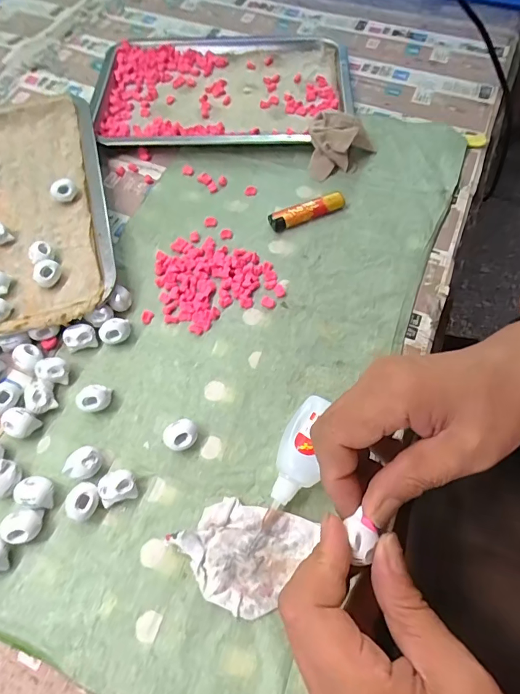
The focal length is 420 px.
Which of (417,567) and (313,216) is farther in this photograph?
(313,216)

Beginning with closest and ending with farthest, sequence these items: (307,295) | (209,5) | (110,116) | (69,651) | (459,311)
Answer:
(69,651)
(307,295)
(110,116)
(209,5)
(459,311)

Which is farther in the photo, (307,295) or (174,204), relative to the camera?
(174,204)

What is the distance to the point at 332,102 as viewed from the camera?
0.49 meters

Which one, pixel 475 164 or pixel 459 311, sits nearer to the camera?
pixel 475 164

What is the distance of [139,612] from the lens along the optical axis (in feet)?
0.91

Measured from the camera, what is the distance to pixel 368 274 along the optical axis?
0.40m

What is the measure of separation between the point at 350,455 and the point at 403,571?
0.06m

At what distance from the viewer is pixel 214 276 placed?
0.40m

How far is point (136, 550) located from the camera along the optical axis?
293 mm

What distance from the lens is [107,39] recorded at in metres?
0.59

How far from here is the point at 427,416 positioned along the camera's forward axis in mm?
208

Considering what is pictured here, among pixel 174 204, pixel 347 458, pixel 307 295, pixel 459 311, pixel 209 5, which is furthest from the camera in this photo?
pixel 459 311

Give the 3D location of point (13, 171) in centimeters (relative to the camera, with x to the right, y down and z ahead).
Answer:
(-27.5, -19.6, 46.3)

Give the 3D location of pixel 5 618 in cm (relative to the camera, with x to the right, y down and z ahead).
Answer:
(-16.9, 18.0, 27.6)

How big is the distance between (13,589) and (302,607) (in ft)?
0.71

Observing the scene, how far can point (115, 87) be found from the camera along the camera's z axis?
526mm

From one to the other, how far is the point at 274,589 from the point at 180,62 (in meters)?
0.61

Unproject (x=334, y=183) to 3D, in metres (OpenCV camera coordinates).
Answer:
(0.080, -0.175, 0.446)

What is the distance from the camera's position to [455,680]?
0.576 ft

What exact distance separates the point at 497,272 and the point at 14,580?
134.7cm

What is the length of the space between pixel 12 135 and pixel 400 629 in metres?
0.59

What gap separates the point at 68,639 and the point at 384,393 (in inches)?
10.14
